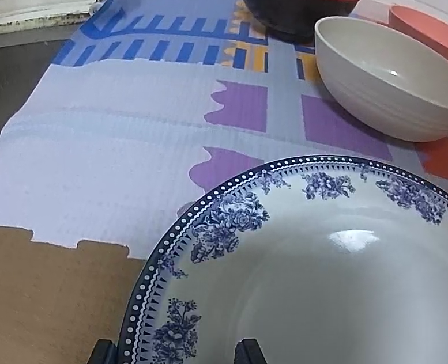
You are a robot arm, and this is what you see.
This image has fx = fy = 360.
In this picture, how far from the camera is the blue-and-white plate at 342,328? Close to 13.0 cm.
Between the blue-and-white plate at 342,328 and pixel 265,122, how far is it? approx 13.8 cm
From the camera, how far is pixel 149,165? It's about 19.0 cm away.
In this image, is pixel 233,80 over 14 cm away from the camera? yes
